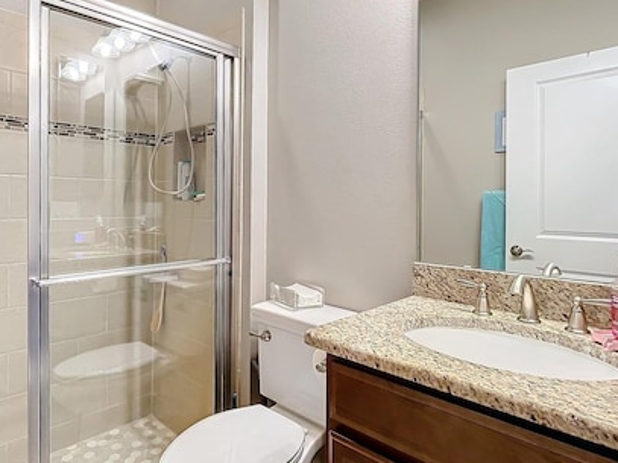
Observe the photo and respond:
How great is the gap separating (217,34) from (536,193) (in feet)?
5.00

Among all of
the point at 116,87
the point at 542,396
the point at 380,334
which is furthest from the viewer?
the point at 116,87

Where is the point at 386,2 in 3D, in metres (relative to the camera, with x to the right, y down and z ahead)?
(0.27, -0.80, 1.42)

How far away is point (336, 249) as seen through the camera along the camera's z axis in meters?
1.64

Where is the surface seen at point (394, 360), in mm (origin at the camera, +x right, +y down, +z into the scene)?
(159, 245, 852)

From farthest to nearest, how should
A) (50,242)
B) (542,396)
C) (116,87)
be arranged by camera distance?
(116,87), (50,242), (542,396)

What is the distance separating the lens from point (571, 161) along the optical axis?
117 centimetres

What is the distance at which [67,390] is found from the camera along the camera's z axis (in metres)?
1.51

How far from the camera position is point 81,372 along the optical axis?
63.1 inches

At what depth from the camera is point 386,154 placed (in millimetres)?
1473

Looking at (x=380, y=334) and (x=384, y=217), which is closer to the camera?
(x=380, y=334)

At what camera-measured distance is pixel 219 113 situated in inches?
71.3

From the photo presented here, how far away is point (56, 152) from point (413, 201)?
122 centimetres

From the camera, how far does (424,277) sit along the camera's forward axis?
55.2 inches

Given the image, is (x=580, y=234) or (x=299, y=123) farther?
(x=299, y=123)

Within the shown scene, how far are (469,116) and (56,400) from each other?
1.68 m

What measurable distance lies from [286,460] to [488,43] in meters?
1.37

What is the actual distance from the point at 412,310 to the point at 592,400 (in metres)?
0.54

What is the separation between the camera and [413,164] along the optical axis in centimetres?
141

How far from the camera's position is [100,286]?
63.1 inches

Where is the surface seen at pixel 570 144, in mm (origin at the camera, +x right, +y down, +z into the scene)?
(686, -236, 1165)

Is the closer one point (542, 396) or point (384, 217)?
point (542, 396)

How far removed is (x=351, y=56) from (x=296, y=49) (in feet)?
0.97
